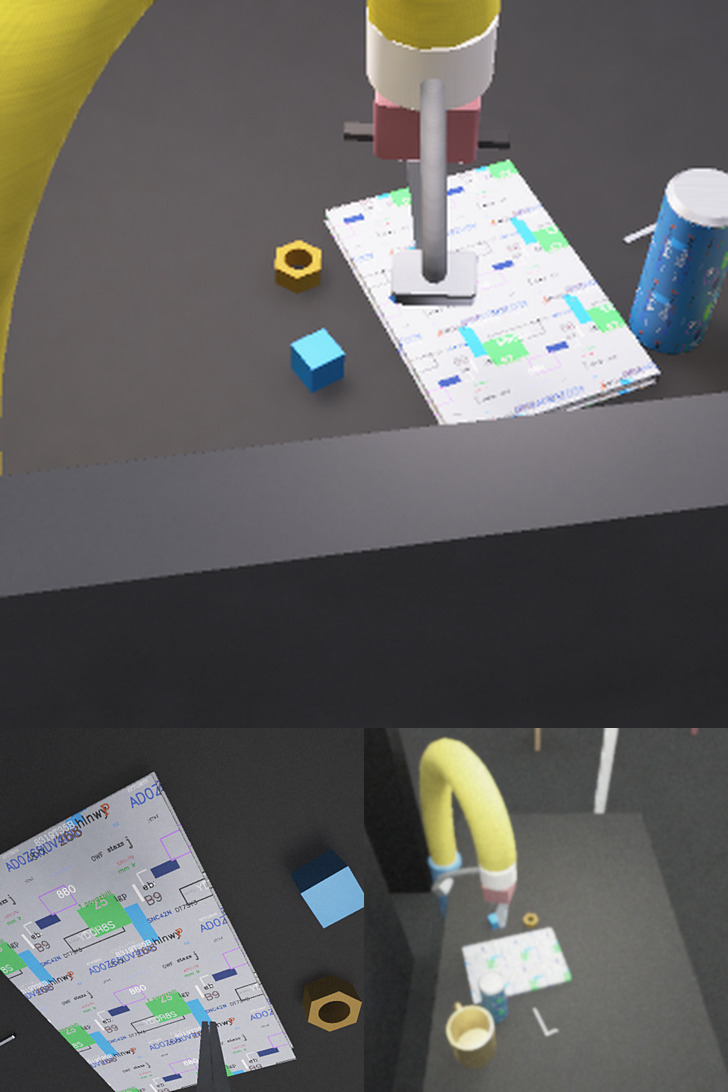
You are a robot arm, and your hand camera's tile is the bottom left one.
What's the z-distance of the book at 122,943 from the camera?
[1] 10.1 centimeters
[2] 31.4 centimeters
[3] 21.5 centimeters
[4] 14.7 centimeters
[3]
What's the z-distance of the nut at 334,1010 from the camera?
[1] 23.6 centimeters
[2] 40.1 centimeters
[1]
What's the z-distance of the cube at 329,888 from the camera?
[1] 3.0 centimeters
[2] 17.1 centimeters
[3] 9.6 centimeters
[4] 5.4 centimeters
[2]
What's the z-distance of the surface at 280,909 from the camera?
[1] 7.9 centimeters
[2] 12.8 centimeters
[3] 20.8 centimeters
[3]
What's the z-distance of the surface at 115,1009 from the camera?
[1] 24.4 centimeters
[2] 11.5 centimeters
[1]
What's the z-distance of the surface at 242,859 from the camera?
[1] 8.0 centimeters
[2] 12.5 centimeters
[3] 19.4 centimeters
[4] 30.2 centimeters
[3]
